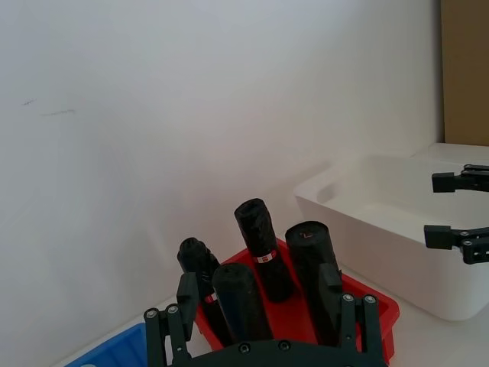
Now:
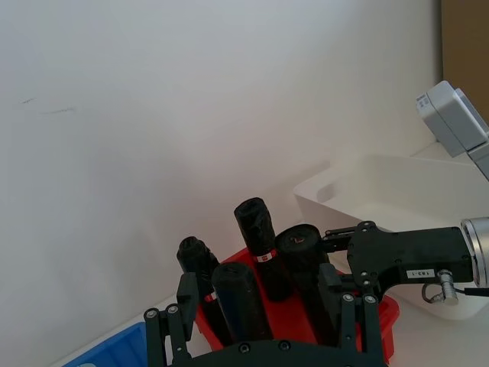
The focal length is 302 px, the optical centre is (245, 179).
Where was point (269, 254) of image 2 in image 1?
[269, 255]
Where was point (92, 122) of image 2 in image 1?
[92, 124]
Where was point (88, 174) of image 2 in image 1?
[89, 175]
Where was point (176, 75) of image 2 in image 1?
[176, 76]
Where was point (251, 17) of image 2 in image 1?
[251, 19]
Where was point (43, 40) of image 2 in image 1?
[44, 42]
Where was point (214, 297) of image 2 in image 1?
[214, 298]
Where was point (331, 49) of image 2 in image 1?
[331, 50]
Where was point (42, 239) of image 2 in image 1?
[43, 240]
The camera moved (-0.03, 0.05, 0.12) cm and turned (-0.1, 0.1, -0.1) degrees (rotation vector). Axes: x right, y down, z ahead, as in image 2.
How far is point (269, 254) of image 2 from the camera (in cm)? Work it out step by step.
Same point in image 1: (269, 255)
Lens distortion: small
With the camera's turn undone = (269, 255) rotated by (0.1, -0.1, 0.1) degrees = (268, 254)
Shift in x = 268 - 269 = -1 px, too small to triangulate
Depth: about 41.0 cm
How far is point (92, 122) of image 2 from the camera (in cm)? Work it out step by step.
Same point in image 1: (92, 124)
Lens distortion: small
With the camera's turn undone = (92, 124) rotated by (0.1, -0.1, 0.1) degrees = (91, 123)
Shift in x = 91 - 92 = -1 px, too small to triangulate
Depth: about 43.0 cm
